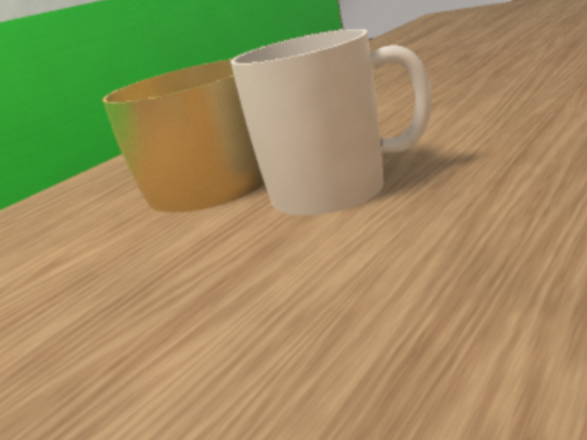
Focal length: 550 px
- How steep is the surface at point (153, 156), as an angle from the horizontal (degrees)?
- 86°.
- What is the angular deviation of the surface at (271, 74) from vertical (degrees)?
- 0°.
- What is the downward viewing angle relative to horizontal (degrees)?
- 24°.
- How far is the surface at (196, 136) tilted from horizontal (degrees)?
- 87°.
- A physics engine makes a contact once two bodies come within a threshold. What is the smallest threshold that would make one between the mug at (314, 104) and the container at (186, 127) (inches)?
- 0.2 inches.
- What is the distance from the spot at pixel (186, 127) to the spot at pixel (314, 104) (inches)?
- 3.7 inches.
